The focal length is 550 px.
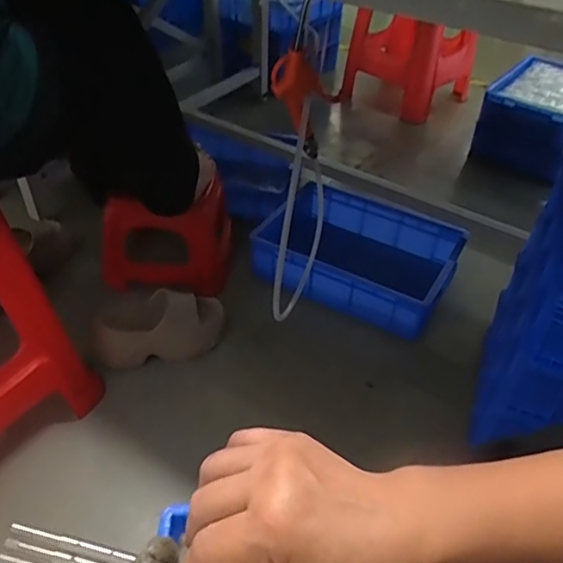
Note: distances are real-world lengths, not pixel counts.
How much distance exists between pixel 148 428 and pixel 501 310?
26.61 inches

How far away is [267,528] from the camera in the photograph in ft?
0.84

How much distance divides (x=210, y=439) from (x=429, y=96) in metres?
1.55

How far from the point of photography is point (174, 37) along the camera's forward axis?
6.011 ft

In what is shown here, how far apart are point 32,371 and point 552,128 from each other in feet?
4.89

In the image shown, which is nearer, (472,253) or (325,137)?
(472,253)

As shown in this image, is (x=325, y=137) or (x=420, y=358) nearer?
(x=420, y=358)

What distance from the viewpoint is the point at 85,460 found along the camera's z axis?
0.88m

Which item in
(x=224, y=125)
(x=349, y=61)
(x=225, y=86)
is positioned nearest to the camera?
(x=224, y=125)

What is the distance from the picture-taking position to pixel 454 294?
1.15 metres

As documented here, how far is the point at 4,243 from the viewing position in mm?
732

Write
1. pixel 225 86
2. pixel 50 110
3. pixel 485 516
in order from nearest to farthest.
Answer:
pixel 485 516, pixel 50 110, pixel 225 86

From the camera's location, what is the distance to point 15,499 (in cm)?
81.0

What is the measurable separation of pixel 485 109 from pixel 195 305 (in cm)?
117.0

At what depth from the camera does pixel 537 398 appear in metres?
0.70

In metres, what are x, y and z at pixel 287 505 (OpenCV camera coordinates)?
(0.003, 0.108, 0.263)

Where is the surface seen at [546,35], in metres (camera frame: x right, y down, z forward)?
(0.233, -0.216, 0.483)

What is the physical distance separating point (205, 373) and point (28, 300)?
0.37 meters

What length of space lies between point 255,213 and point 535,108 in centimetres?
93.0

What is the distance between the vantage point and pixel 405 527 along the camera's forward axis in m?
0.28

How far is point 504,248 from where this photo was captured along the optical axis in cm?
122.7

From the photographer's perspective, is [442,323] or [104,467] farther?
[442,323]

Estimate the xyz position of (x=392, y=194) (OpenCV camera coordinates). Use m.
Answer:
(0.259, -0.202, 1.282)
